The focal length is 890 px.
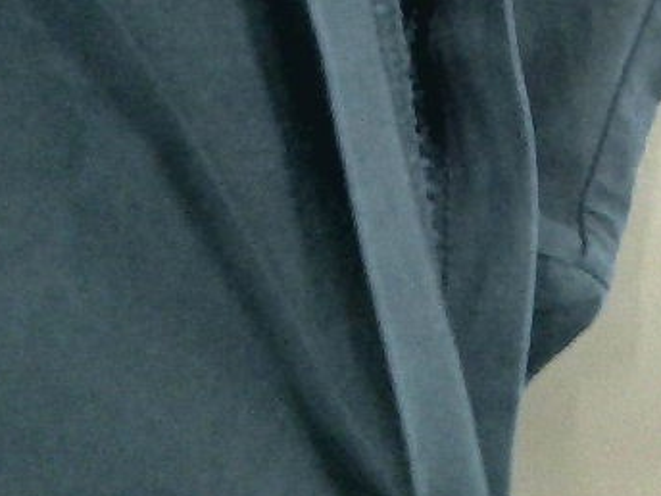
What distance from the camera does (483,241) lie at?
0.17 m

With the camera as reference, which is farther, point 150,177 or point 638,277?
point 638,277

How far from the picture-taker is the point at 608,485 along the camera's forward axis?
0.19 metres

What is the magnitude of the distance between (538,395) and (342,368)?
0.169ft

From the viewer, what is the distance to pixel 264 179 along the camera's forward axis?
15.4 cm

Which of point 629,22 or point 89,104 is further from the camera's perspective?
point 629,22

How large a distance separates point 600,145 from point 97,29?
100 mm

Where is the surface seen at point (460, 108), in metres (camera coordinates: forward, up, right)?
(0.167, 0.027, 0.025)

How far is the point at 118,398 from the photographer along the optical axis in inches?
6.07

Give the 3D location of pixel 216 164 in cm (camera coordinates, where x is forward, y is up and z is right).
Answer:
(15.3, 1.4, -1.9)

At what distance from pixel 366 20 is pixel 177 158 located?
0.133ft

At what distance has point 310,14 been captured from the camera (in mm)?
152

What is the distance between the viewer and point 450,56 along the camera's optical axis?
16.7 centimetres

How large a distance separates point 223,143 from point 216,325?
32 millimetres

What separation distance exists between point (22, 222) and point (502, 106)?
8.7cm

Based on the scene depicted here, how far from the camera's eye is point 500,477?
0.534ft

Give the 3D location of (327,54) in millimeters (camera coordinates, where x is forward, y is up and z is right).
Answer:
(152, 33, -1)

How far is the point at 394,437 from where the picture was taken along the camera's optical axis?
0.16m

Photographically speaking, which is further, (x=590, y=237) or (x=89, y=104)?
(x=590, y=237)

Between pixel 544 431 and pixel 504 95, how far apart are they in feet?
0.24

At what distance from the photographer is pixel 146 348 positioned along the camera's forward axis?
155 millimetres
